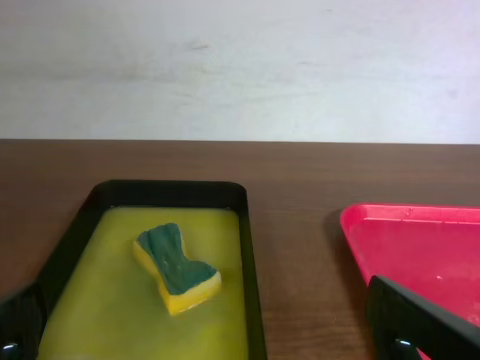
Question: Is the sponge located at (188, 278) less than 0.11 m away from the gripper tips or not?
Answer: No

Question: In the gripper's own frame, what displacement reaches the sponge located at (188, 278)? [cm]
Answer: Left 1.7 cm, then down 13.1 cm, then forward 14.9 cm

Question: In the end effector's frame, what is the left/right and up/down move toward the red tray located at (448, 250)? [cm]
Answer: Right 26.8 cm, then down 15.5 cm

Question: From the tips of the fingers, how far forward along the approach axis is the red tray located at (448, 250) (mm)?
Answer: 217 mm

